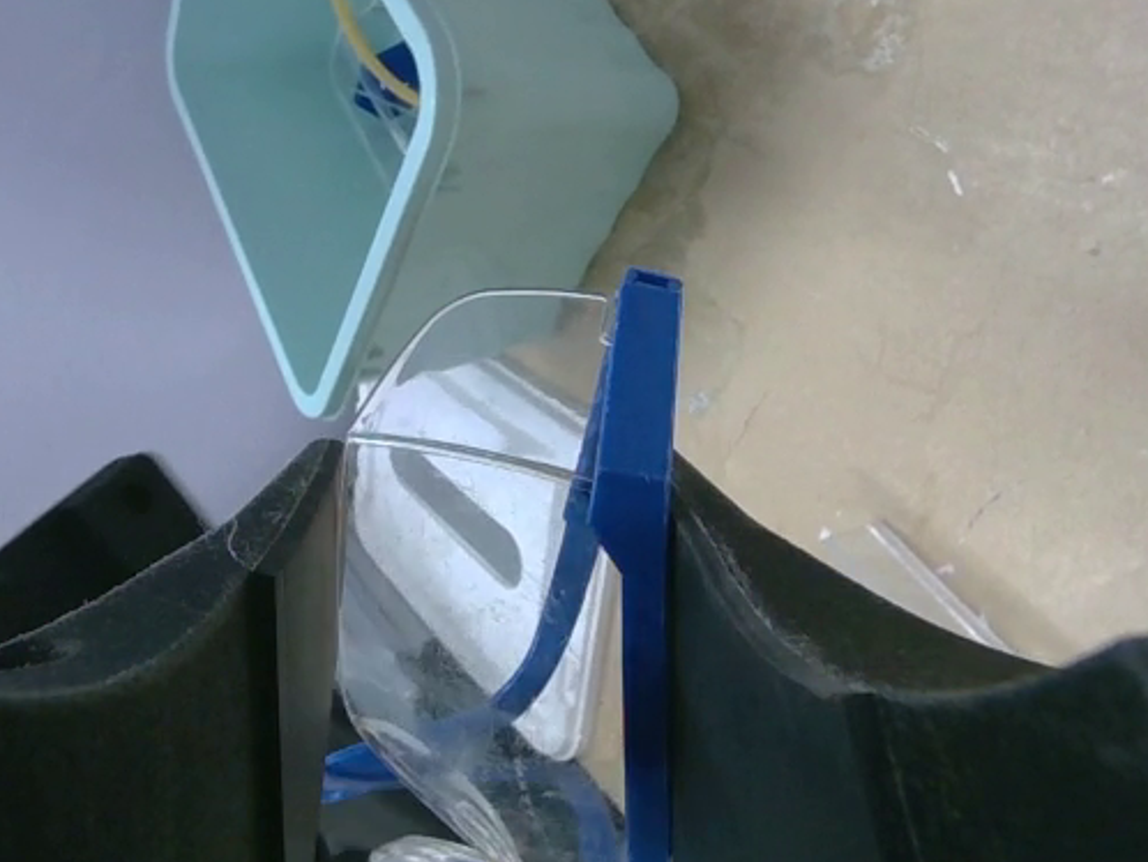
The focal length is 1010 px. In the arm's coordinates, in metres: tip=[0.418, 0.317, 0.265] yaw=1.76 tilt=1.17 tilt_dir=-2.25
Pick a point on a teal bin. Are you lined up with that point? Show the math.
Teal bin: pixel (441, 201)
Where the gripper would land, going straight down: (509, 455)
Gap right in the image ≈ -0.222 m
Gap up in the image ≈ 0.047 m
Image right, in the arm's axes = (cos(yaw), sin(yaw)) = (cos(1.76), sin(1.76)) = (-0.188, 0.982)
Image up, in the arm's axes = (-sin(yaw), cos(yaw)) = (-0.982, -0.188)
Move = gap right × image right + gap up × image up = -0.222 × (-0.188, 0.982) + 0.047 × (-0.982, -0.188) = (-0.004, -0.227) m
Target = tip + move = (0.418, 0.317) + (-0.004, -0.227) = (0.414, 0.090) m
Length of the move = √((-0.004)² + (-0.227)²) = 0.227 m
Lined up (within 0.02 m)? 0.227 ≥ 0.02, so no
